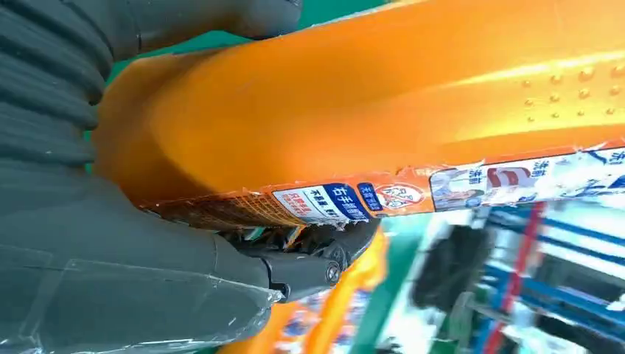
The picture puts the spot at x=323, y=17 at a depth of 348 mm.
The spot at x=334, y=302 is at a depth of 388 mm.
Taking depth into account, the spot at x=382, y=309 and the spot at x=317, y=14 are 574 mm apart.
